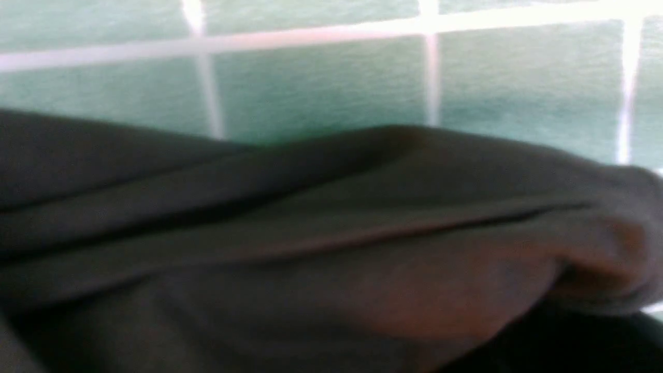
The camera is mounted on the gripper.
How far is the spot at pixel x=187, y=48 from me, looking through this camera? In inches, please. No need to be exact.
4 in
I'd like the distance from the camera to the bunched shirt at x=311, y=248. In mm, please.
93 mm
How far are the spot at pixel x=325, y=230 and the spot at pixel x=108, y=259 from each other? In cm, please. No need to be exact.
4 cm
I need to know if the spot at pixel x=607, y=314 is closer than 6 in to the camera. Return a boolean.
True
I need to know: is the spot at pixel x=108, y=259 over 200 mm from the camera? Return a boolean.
False
